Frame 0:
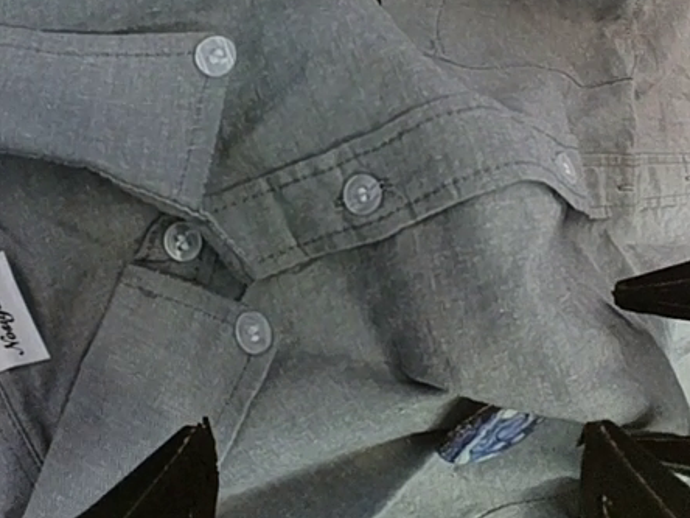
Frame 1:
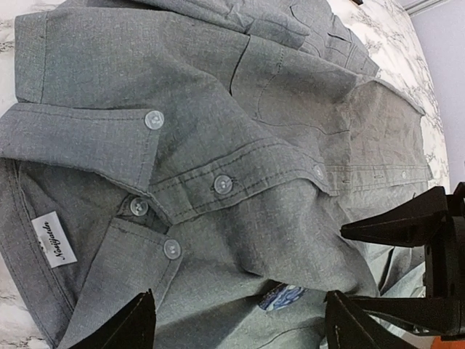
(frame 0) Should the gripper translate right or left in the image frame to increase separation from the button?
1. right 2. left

1

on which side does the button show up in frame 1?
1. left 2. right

1

